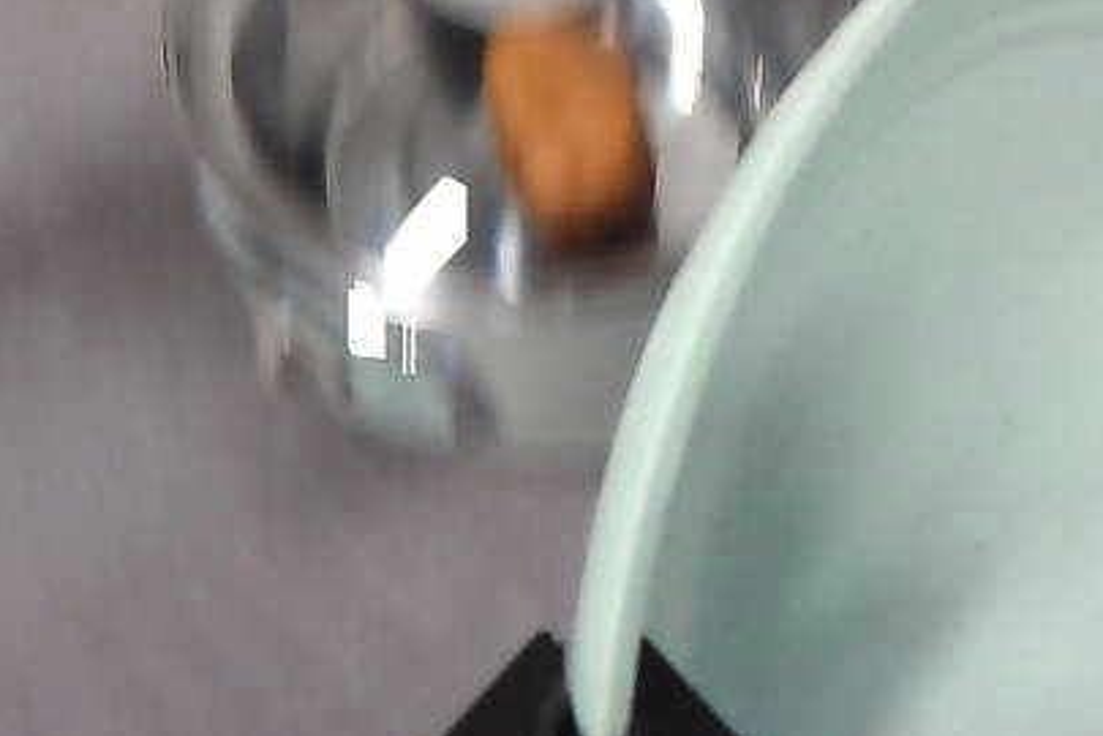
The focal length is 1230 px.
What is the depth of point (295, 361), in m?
0.388
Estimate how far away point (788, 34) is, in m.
0.434
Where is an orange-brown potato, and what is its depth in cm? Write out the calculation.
Position in the image: (565, 94)
Edge pixels: (499, 144), (638, 118)
Apparent size = √((638 - 499)² + (144 - 118)²) = 141 px
True size ≈ 4.8 cm
Distance = focal length · true size / apparent size = 1230 · 4.8 / 141 = 41.9 cm
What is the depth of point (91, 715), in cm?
43.4
